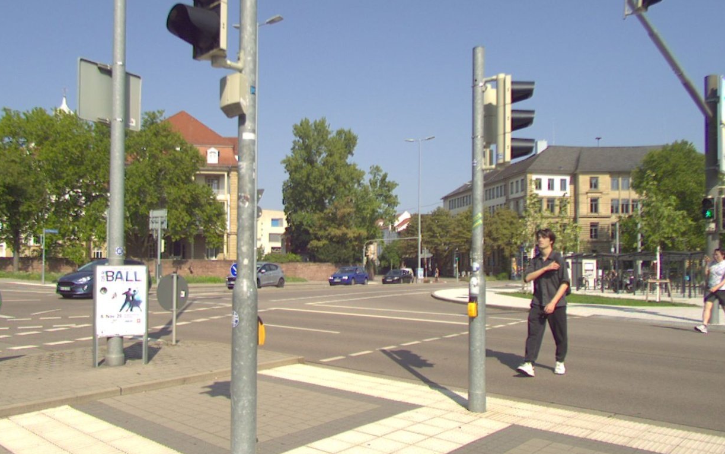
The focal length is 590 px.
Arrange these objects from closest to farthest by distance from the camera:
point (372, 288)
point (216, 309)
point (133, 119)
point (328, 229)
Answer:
point (133, 119) → point (216, 309) → point (372, 288) → point (328, 229)

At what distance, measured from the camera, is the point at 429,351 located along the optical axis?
9729 mm

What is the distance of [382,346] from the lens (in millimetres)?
10188

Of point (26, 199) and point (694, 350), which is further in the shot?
point (26, 199)

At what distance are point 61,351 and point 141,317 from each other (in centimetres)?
293

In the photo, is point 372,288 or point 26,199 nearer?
point 372,288

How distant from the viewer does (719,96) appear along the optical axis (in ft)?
53.3

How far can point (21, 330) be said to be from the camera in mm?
12006

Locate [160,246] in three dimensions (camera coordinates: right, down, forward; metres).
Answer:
(-27.02, 2.51, 76.44)

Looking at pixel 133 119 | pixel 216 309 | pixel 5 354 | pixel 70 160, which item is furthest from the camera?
pixel 70 160

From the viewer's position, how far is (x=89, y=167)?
2419 inches

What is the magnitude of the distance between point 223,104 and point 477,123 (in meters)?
3.19

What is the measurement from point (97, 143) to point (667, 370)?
6744cm

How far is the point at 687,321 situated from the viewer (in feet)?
54.3

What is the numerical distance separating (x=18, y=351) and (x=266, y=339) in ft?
13.9

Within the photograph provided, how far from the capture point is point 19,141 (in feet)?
204

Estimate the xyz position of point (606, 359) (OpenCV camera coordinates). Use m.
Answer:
(3.55, 1.91, 9.23)

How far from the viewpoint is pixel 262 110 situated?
3610 millimetres

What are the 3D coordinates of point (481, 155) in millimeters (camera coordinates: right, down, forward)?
(1121, -664, 5948)

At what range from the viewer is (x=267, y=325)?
13.2 m

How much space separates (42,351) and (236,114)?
25.3 feet

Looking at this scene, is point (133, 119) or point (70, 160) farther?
point (70, 160)

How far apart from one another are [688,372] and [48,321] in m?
13.3
